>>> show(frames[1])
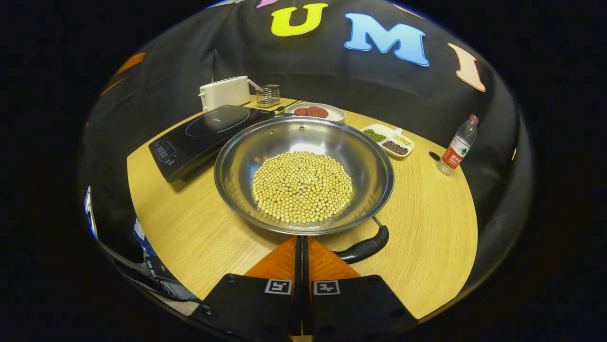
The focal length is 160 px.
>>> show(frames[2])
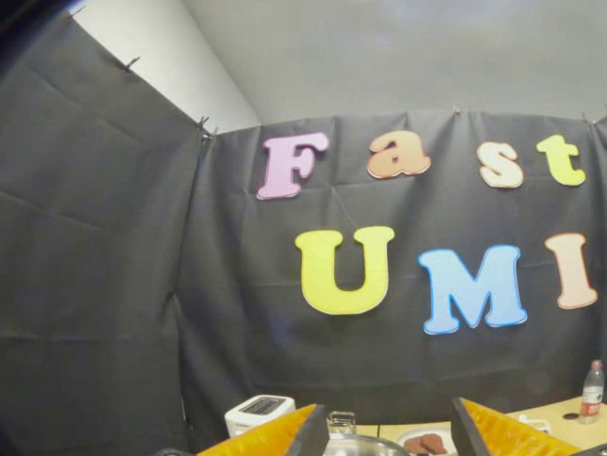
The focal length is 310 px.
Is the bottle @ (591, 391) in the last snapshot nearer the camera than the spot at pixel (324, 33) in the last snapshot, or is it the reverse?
the bottle @ (591, 391) in the last snapshot
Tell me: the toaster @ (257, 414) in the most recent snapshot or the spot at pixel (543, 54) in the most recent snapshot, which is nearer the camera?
the toaster @ (257, 414) in the most recent snapshot
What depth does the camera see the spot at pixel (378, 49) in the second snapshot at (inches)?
79.5 inches
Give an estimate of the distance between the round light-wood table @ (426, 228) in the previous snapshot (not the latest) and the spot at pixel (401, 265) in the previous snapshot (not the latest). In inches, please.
4.1 inches
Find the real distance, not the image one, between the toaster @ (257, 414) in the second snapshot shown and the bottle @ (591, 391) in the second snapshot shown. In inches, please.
36.7 inches
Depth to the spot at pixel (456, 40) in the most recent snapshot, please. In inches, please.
67.0 inches
